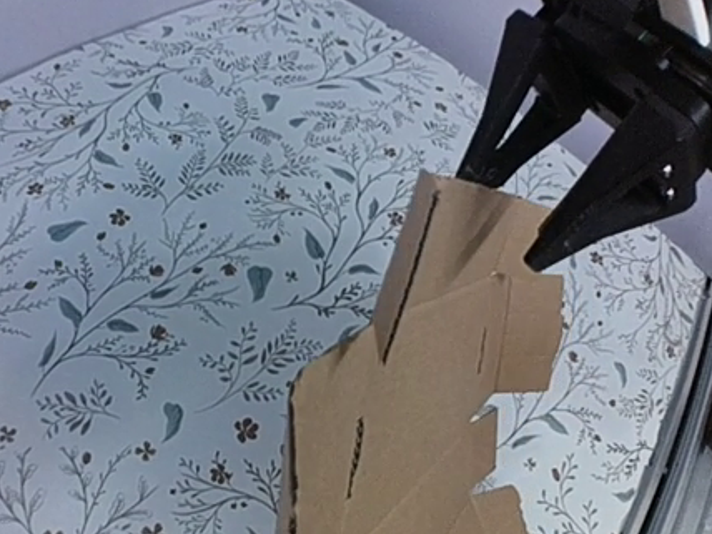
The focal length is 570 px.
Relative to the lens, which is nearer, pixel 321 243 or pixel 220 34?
pixel 321 243

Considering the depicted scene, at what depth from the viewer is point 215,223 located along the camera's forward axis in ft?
1.488

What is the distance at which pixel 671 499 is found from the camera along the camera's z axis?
0.432m

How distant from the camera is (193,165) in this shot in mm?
484

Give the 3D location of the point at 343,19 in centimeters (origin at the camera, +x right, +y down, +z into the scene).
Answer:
(-1.1, -33.5, 72.0)

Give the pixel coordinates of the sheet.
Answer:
[423, 454]

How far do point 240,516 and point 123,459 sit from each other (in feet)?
0.270

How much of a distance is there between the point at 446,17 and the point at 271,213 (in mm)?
468

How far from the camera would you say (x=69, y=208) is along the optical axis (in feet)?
1.365

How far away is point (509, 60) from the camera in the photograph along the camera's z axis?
8.37 inches

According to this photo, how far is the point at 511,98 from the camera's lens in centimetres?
21.4

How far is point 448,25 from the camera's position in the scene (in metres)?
0.764

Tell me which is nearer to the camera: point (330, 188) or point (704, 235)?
point (330, 188)

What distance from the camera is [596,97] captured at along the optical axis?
0.756 ft

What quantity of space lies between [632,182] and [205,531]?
29.8 cm

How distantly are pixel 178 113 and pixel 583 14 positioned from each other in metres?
0.418

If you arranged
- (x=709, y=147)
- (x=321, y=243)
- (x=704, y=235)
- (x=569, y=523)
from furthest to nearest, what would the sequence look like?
(x=704, y=235) → (x=321, y=243) → (x=569, y=523) → (x=709, y=147)

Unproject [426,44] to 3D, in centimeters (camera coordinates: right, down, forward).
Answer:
(11.1, -33.1, 80.1)
